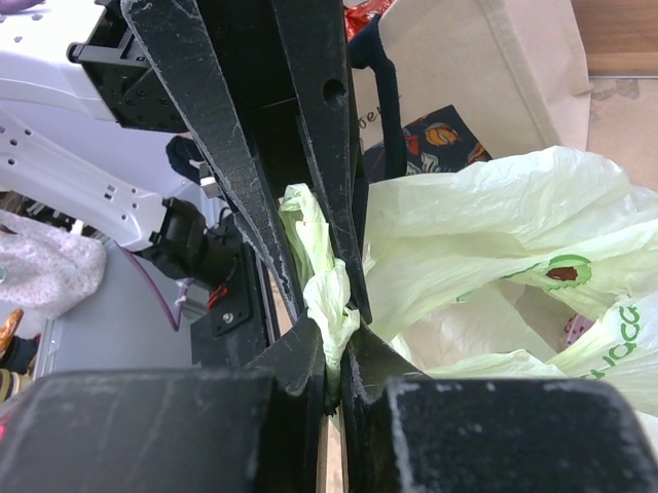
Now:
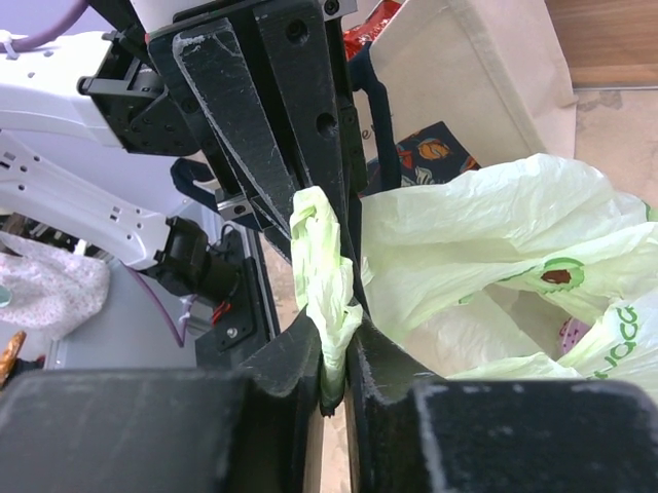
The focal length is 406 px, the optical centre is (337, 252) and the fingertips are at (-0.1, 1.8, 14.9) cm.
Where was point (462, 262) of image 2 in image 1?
[465, 255]
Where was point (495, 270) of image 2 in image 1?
[497, 267]
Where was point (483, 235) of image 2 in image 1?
[489, 229]
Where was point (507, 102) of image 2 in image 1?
[521, 86]
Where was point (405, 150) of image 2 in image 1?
[412, 134]
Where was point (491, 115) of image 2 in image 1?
[504, 100]
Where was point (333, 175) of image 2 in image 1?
[339, 149]
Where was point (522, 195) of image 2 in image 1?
[532, 191]
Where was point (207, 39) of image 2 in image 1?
out of view
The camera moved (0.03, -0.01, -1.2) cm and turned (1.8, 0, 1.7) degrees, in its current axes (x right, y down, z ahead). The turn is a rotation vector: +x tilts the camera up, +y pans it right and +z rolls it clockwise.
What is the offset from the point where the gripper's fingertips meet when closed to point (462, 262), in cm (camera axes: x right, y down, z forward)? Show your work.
Match in image 1: (465, 255)
Lens distortion: small
Corrected for the turn = (465, 255) rotated by (-1.8, 0, -1.7) degrees = (465, 264)
Parallax in x = 465 − 462 = 3 px, too small to triangulate
Depth ≈ 20.4 cm
Right of the camera = (x − centre x) × depth ÷ focal length = (462 − 337) × 20.4 ÷ 406 = 6.3 cm
Down from the camera = (y − centre y) × depth ÷ focal length = (262 − 252) × 20.4 ÷ 406 = 0.5 cm
Offset = (right, down, depth) − fingertips = (6.3, 0.5, 20.4) − (-0.1, 1.8, 14.9) = (6.4, -1.3, 5.5) cm
Would the fingertips close on that exact spot? no
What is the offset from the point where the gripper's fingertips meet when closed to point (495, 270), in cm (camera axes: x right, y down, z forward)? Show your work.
Match in image 1: (497, 267)
Lens distortion: small
Corrected for the turn = (497, 267) rotated by (-1.8, 0, -1.7) degrees = (498, 275)
Parallax in y = 275 − 270 = 5 px, too small to triangulate
Depth ≈ 20.2 cm
Right of the camera = (x − centre x) × depth ÷ focal length = (495 − 337) × 20.2 ÷ 406 = 7.9 cm
Down from the camera = (y − centre y) × depth ÷ focal length = (270 − 252) × 20.2 ÷ 406 = 0.9 cm
Offset = (right, down, depth) − fingertips = (7.9, 0.9, 20.2) − (-0.1, 1.8, 14.9) = (8.0, -0.9, 5.3) cm
Would the fingertips close on that exact spot? no
